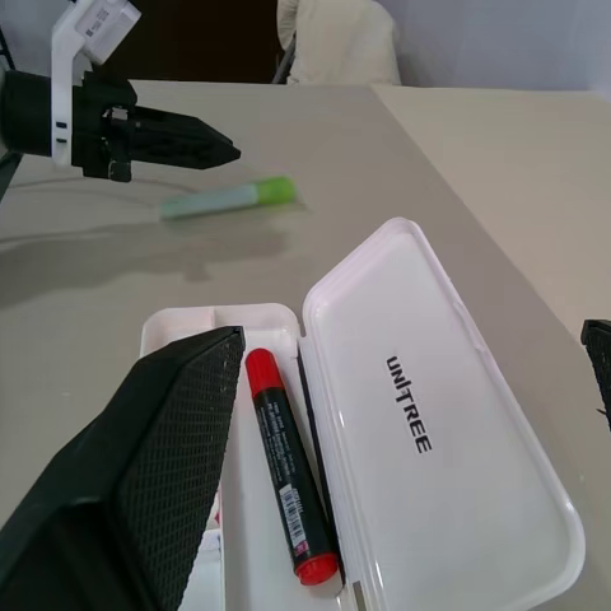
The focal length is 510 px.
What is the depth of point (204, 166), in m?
0.35
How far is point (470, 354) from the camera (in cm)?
21.5
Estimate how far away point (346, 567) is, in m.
0.21
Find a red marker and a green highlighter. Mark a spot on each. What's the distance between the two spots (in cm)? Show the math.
Red marker: pixel (312, 550), depth ≈ 20.7 cm
Green highlighter: pixel (270, 191), depth ≈ 43.8 cm
Offset in the image plane ≈ 21.1 cm
Depth offset = 43.8 − 20.7 = 23.1 cm
Distance = √(offset in the image plane² + depth offset²) = √(21.1² + 23.1²) = 31.3 cm
